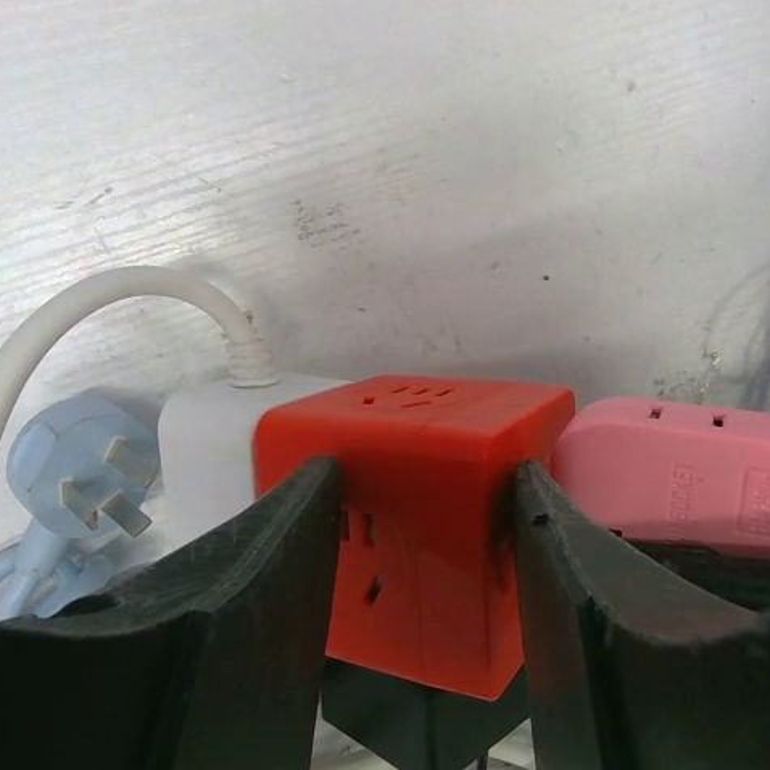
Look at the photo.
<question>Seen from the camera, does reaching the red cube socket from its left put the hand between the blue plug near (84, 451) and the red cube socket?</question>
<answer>yes</answer>
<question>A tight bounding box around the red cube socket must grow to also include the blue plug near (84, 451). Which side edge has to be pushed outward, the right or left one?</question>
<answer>left</answer>
